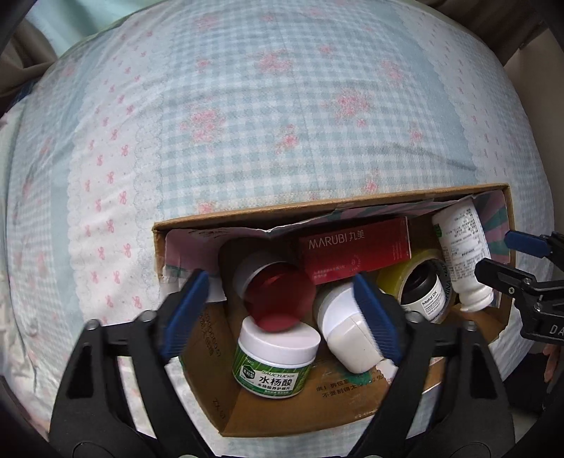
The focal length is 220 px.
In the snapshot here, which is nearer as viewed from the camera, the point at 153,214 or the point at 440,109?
the point at 153,214

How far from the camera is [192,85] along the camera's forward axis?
0.218m

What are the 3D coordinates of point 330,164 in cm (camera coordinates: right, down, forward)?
(5.0, -5.3, 21.7)

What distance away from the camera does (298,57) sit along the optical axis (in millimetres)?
227

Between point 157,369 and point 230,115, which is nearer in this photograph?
point 157,369

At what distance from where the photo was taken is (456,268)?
0.512 ft

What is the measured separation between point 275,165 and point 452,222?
18.1 cm

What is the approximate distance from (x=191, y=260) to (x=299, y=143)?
6.07 inches

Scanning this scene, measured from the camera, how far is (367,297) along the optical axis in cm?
9.2

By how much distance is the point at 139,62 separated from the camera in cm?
21.8

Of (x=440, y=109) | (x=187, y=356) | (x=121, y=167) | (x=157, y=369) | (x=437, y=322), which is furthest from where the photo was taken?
(x=440, y=109)

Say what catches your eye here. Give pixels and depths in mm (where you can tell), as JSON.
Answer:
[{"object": "bed", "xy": [267, 116], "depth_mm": 218}, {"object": "cream wall", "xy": [543, 92]}]

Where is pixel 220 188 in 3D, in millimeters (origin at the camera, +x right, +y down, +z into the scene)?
(-62, -27, 210)

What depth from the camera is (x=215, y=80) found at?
22.0 cm

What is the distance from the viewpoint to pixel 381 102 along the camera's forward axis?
0.742 ft

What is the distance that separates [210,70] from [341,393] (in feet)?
1.241

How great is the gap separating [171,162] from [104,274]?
0.164m

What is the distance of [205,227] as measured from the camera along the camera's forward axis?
12.5 cm
